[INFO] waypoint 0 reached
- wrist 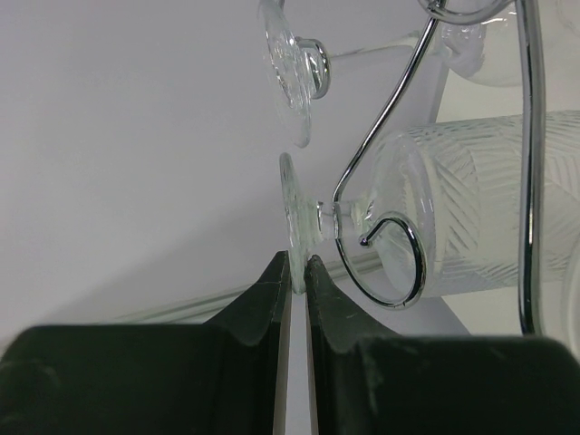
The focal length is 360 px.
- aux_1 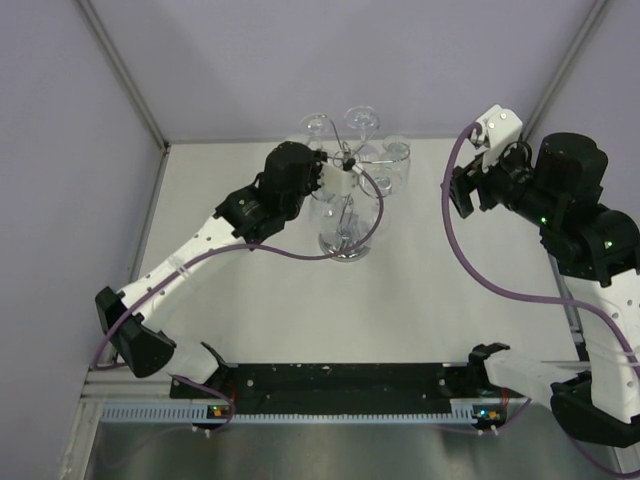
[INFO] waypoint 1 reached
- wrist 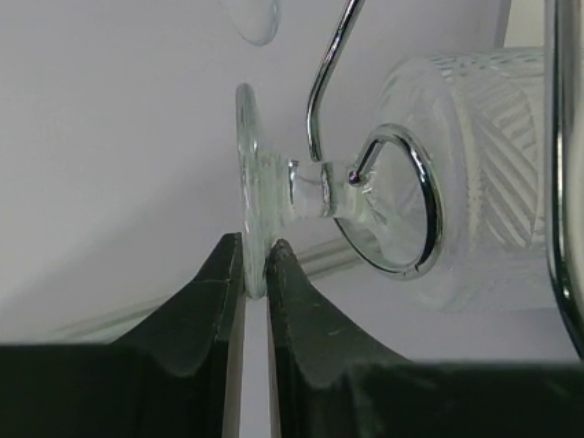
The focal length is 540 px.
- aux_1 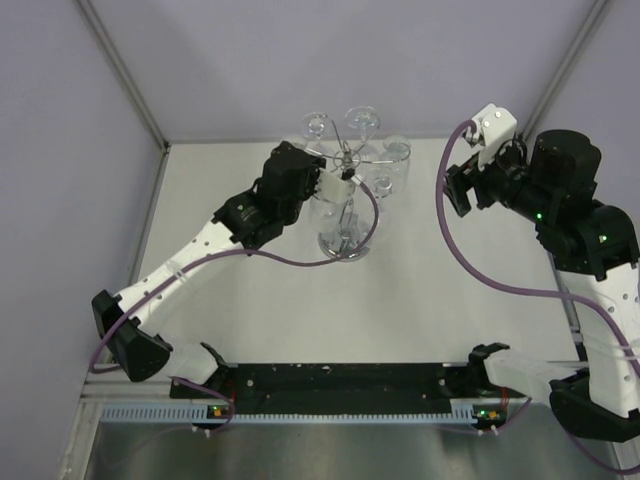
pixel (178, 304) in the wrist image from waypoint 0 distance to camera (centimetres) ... 70.5
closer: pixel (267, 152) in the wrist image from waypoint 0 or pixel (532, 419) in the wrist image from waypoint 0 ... pixel (532, 419) in the wrist image from waypoint 0
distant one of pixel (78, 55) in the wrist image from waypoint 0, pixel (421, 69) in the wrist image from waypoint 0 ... pixel (421, 69) in the wrist image from waypoint 0
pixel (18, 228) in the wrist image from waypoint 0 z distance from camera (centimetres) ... 50.6
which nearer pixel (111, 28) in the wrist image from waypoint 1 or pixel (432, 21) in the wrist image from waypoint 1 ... pixel (111, 28) in the wrist image from waypoint 1
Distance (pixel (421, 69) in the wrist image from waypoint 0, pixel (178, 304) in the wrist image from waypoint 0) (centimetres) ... 61.1
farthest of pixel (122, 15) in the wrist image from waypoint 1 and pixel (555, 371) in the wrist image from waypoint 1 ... pixel (122, 15) in the wrist image from waypoint 1
